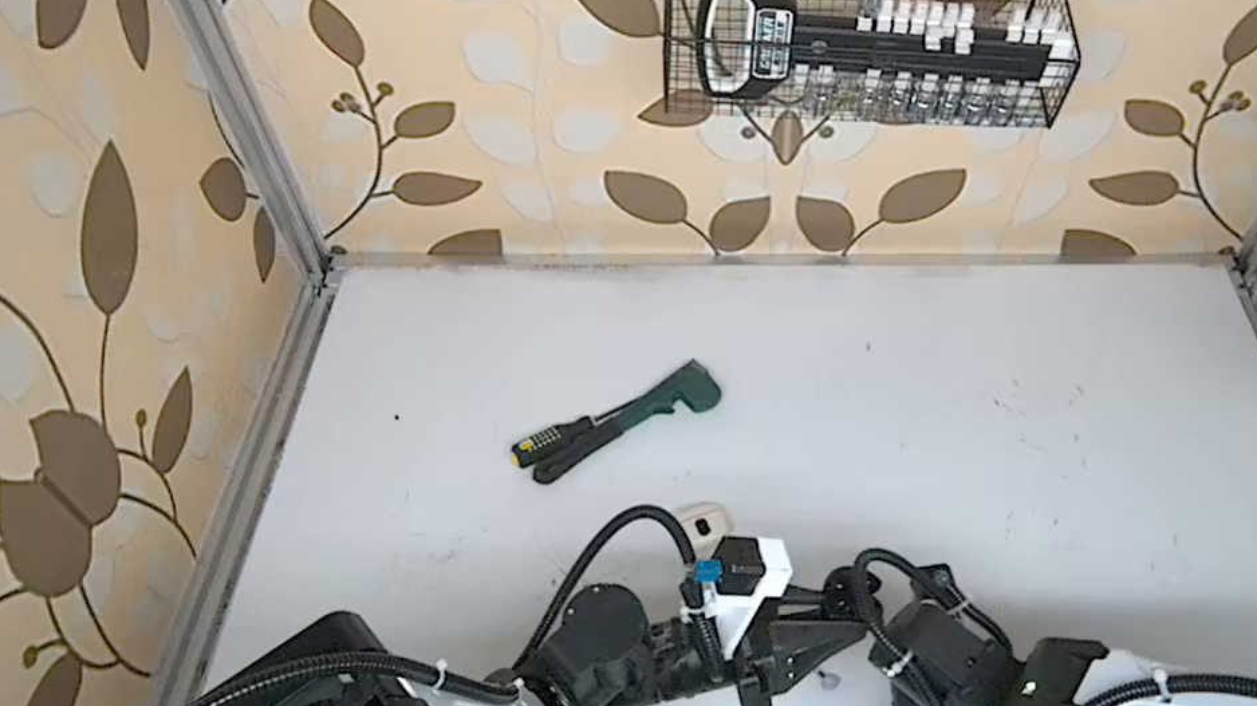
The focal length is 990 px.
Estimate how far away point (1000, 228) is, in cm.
122.5
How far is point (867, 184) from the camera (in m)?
1.178
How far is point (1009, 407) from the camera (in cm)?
108.8
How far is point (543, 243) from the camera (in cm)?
124.0
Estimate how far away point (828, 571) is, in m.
0.733
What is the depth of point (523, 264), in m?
1.232
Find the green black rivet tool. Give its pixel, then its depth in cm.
(693, 390), 108.6 cm
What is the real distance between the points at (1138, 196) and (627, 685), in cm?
87.1
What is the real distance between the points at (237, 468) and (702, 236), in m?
0.602
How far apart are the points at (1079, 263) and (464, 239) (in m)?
0.772
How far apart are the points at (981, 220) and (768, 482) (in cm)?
44.6
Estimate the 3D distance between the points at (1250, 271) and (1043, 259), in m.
0.256
